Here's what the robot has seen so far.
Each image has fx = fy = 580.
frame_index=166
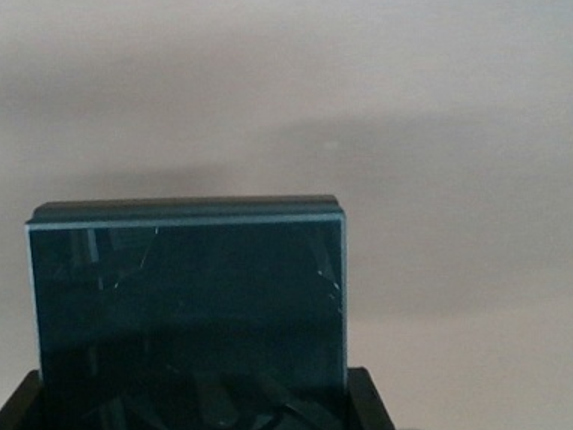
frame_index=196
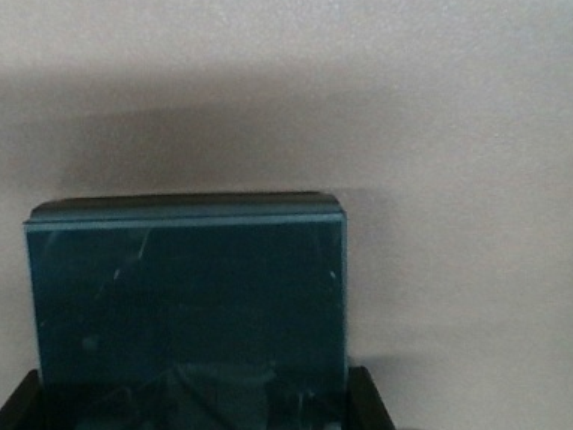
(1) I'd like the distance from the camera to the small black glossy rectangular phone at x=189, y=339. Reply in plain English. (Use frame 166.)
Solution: Roughly 13.1 cm from the viewpoint.
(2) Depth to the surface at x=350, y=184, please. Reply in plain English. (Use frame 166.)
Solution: It's roughly 22.5 cm from the lens.
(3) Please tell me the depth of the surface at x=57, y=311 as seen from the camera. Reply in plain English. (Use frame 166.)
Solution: The depth is 12.7 cm.
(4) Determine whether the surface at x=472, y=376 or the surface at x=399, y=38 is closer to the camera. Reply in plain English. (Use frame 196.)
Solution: That would be the surface at x=399, y=38.
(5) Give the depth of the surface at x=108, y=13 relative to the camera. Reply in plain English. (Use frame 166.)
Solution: I'd estimate 19.4 cm.
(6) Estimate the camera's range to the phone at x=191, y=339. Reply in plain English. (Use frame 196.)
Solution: Looks like 12.8 cm.
